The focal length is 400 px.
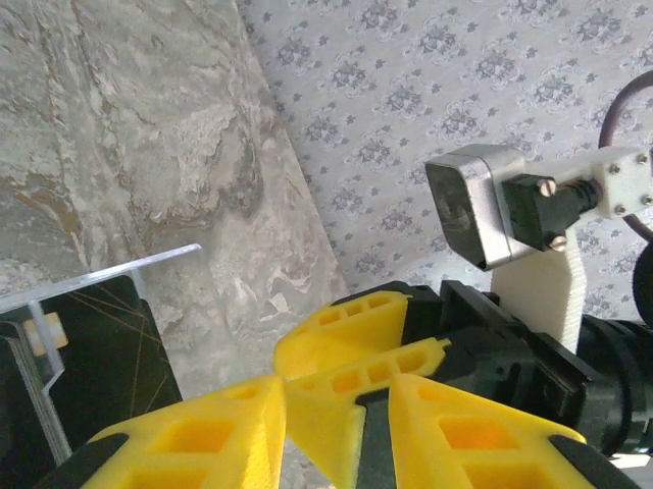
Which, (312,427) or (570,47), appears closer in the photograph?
(312,427)

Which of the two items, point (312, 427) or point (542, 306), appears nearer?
point (312, 427)

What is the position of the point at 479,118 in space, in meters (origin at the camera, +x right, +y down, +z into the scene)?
(0.205, -0.176, 0.554)

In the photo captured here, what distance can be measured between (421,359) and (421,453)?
75 mm

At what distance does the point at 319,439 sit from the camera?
0.128m

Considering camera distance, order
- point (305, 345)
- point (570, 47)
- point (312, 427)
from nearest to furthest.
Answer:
point (312, 427) → point (305, 345) → point (570, 47)

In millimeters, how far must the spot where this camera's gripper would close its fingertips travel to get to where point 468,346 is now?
59

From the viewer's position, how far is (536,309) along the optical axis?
153 millimetres

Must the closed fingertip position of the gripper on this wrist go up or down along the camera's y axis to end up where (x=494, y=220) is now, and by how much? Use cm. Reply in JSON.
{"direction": "up", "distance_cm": 4.4}

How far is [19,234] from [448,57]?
530 mm

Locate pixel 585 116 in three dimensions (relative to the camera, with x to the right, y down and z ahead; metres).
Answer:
(0.340, -0.172, 0.531)

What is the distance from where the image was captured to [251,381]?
0.275ft

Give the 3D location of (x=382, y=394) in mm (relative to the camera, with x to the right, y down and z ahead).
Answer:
(16, 46, 123)

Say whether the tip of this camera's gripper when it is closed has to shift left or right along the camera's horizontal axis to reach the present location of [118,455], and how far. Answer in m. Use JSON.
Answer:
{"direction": "left", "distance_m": 0.032}

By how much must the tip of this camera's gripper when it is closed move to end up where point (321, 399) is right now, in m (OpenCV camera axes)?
(-0.004, 0.014, 0.034)

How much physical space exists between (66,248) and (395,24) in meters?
0.503

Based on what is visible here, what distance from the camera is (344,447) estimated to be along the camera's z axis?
0.399 ft

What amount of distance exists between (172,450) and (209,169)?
281mm

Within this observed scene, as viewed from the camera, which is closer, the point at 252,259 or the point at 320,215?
the point at 252,259

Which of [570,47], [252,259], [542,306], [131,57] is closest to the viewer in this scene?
[542,306]

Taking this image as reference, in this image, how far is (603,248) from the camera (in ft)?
1.777

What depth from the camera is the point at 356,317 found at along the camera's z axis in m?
0.178

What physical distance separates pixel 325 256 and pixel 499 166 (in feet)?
1.407

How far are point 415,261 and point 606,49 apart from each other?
1.230 feet

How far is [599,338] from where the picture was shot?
0.530 ft

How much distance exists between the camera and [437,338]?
0.140 metres

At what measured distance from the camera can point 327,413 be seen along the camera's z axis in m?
0.124
